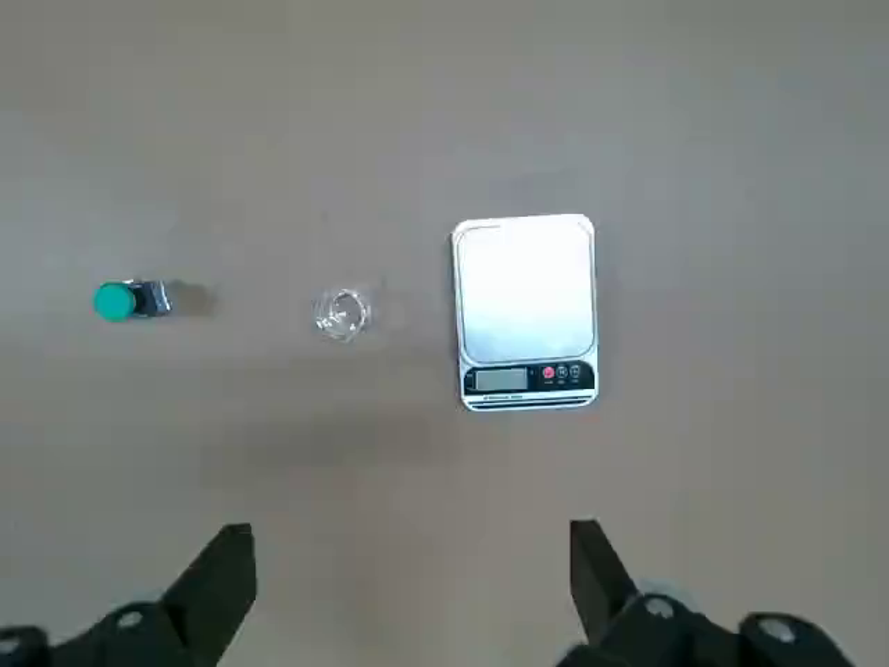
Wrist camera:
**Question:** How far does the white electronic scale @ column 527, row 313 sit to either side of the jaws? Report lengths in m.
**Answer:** 0.091 meters to the right.

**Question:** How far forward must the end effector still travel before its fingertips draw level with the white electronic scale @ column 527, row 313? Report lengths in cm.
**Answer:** ~41.2 centimeters.

